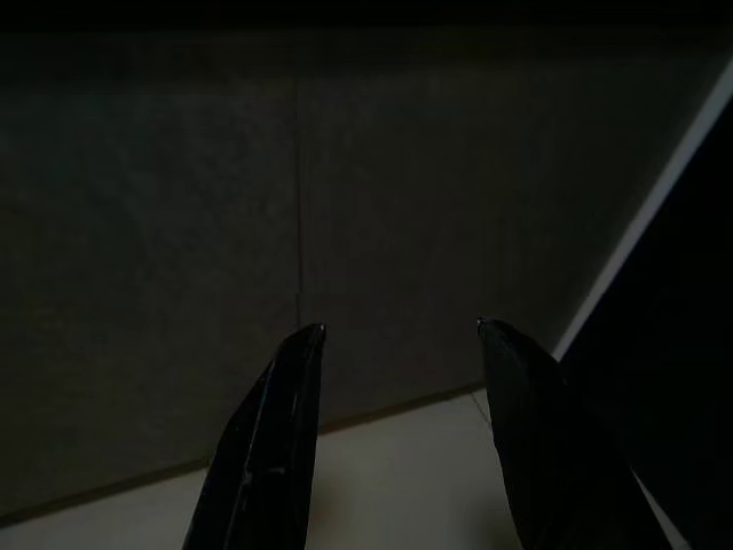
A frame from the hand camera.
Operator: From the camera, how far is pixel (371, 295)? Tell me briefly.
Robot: Pixel (371, 295) is at a depth of 661 millimeters.
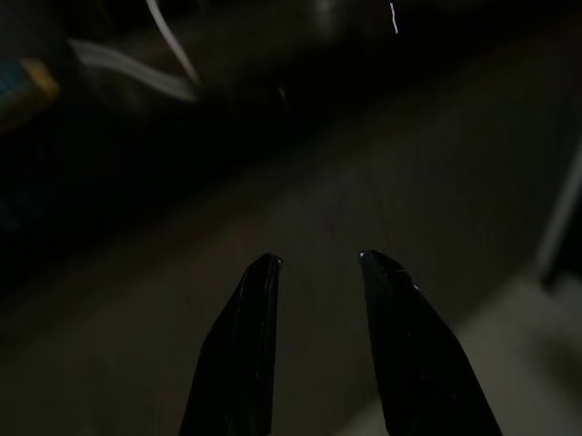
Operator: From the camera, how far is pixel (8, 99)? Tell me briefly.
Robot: Pixel (8, 99) is at a depth of 292 millimeters.
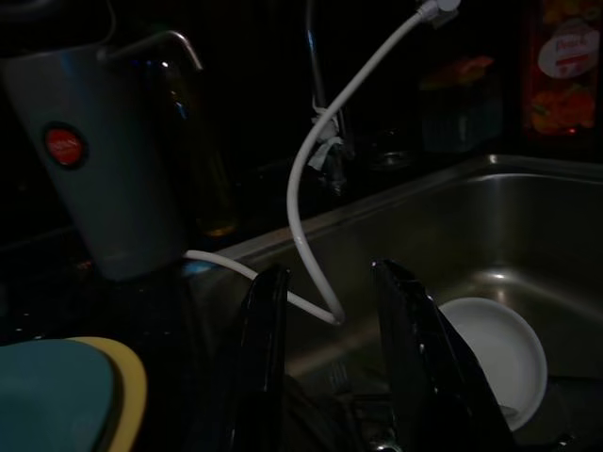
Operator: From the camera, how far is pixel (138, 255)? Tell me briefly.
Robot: Pixel (138, 255) is at a depth of 416 millimeters.
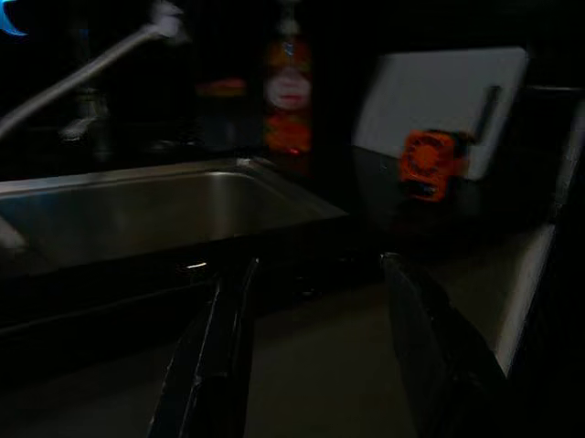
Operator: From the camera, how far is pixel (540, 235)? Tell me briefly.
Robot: Pixel (540, 235) is at a depth of 537 millimeters.
